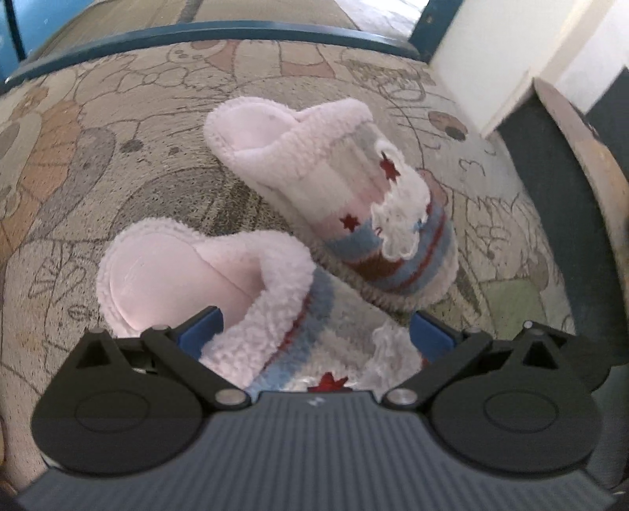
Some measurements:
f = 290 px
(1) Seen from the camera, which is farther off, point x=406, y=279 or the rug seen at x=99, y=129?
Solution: the rug seen at x=99, y=129
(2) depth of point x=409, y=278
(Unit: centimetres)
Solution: 20.3 centimetres
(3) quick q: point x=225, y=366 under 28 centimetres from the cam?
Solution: yes
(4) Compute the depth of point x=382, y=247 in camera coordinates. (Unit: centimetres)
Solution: 19.3 centimetres
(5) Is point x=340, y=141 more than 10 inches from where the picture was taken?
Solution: no
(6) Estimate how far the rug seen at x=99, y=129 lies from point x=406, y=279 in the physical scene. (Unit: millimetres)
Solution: 355 millimetres
